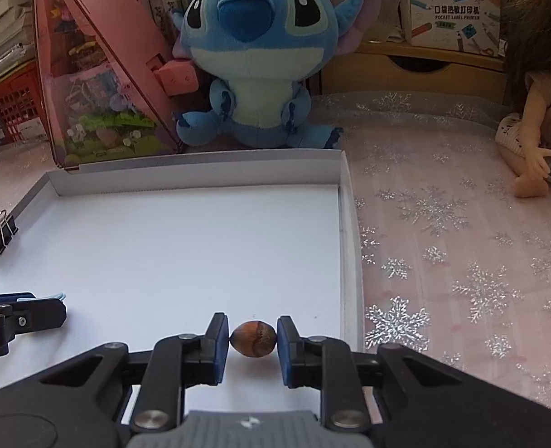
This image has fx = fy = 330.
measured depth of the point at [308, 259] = 222 millimeters
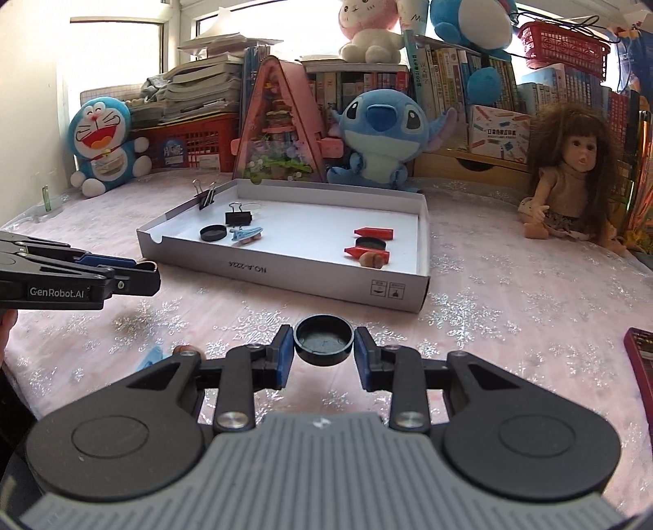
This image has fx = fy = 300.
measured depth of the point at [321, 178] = 509 millimeters
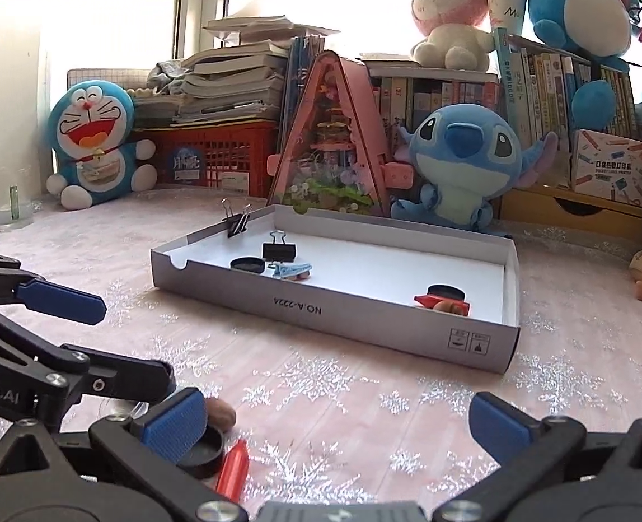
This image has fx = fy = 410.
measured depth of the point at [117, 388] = 157 millimeters
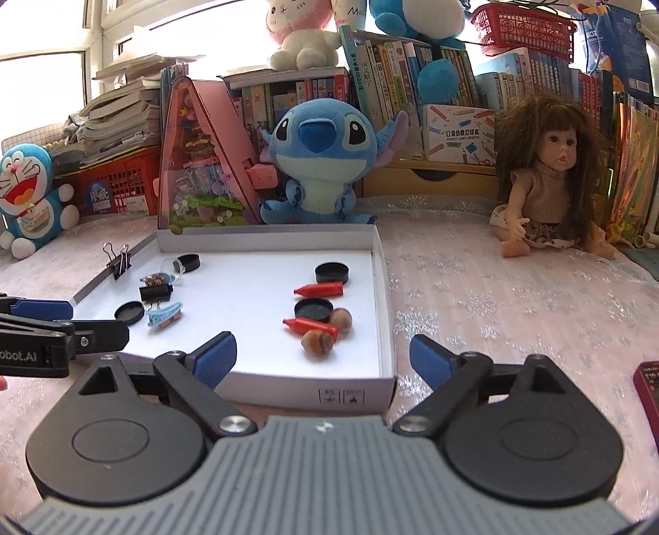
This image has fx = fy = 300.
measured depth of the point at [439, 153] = 460 millimeters
